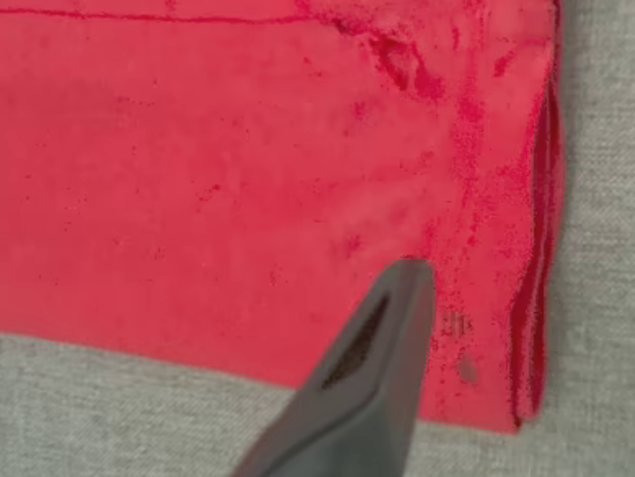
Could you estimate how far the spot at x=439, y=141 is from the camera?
15.7 cm
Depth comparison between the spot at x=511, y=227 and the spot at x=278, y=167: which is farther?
The spot at x=278, y=167
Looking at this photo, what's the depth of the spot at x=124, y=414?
19.8 cm
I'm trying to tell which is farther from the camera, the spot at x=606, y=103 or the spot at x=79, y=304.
The spot at x=79, y=304
